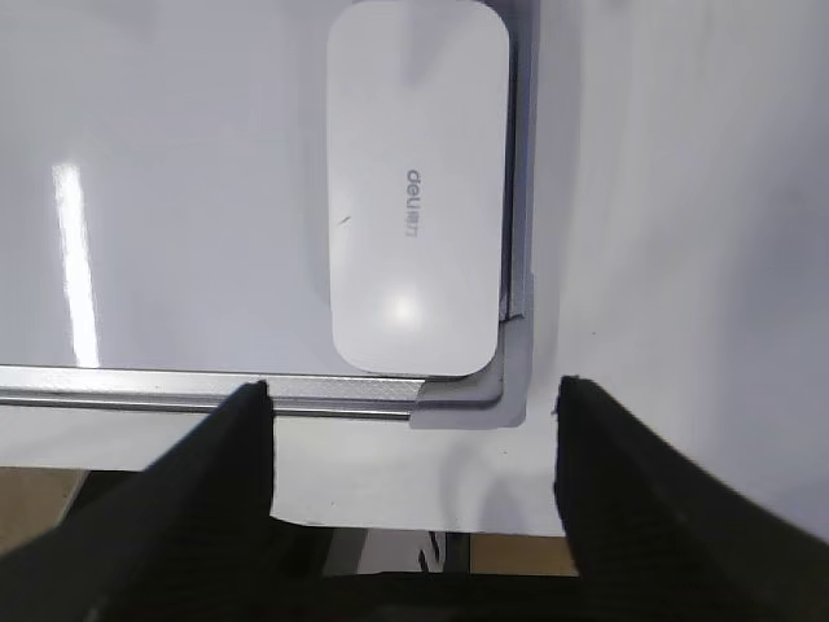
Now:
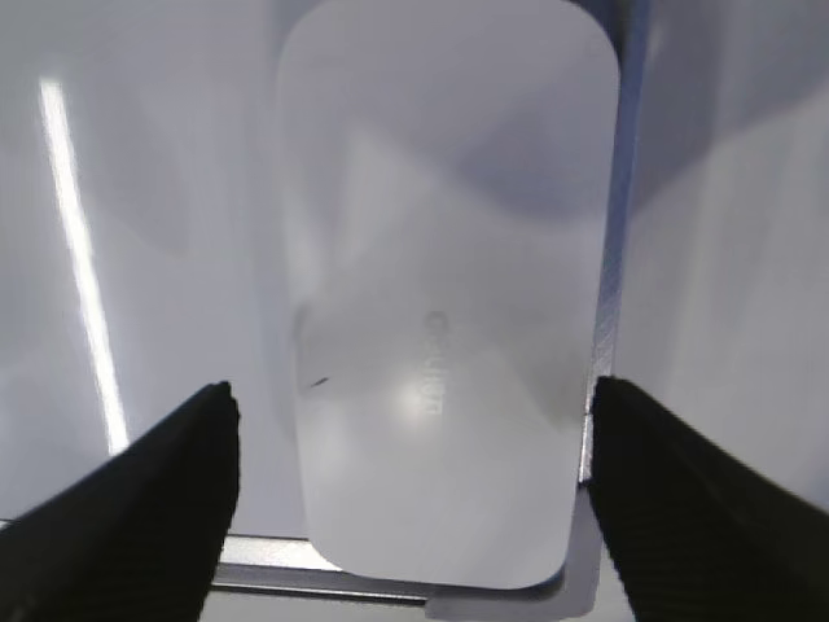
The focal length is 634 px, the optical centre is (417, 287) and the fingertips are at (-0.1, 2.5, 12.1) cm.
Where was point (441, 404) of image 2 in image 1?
[417, 228]
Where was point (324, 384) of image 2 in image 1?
[347, 221]
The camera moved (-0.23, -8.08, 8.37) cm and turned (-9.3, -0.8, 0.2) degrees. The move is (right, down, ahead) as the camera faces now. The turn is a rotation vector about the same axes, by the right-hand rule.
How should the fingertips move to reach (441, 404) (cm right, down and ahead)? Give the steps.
In image 1: (417, 228)
Lens distortion: small
With the camera's turn undone = (417, 228) rotated by (9.3, 0.8, -0.2) degrees = (426, 122)
Disparity in y = 122 - 404 = -282 px
Pixels from centre = 122 - 287 = -165 px
Depth = (focal length * move down - pixels from centre * move ahead) / disparity = (634 * (-8.08) - (-165) * 8.37) / (-282) = (-5122.72 - (-1381.05)) / (-282) = -3741.67 / (-282) = 13.3 cm
Right of the camera = (x - centre x) * depth / focal length = (441 - 417) * 13.3 / 634 = 0.5 cm
Down from the camera = (y - centre y) * depth / focal length = (404 - 287) * 13.3 / 634 = 2.5 cm
From the fingertips = (right, down, depth) - fingertips = (0.5, 2.5, 13.3) - (-0.1, 2.5, 12.1) = (0.6, 0.0, 1.2) cm
Would closing now pinch that exact spot? maybe
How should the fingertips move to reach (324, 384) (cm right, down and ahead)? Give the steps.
In image 1: (347, 221)
Lens distortion: small
With the camera's turn undone = (347, 221) rotated by (9.3, 0.8, -0.2) degrees = (354, 115)
Disparity in y = 115 - 384 = -269 px
Pixels from centre = 115 - 287 = -172 px
Depth = (focal length * move down - pixels from centre * move ahead) / disparity = (634 * (-8.08) - (-172) * 8.37) / (-269) = (-5122.72 - (-1439.64)) / (-269) = -3683.08 / (-269) = 13.7 cm
Right of the camera = (x - centre x) * depth / focal length = (324 - 417) * 13.7 / 634 = -2.0 cm
Down from the camera = (y - centre y) * depth / focal length = (384 - 287) * 13.7 / 634 = 2.1 cm
From the fingertips = (right, down, depth) - fingertips = (-2.0, 2.1, 13.7) - (-0.1, 2.5, 12.1) = (-1.9, -0.4, 1.6) cm
Would closing now pinch that exact spot? no
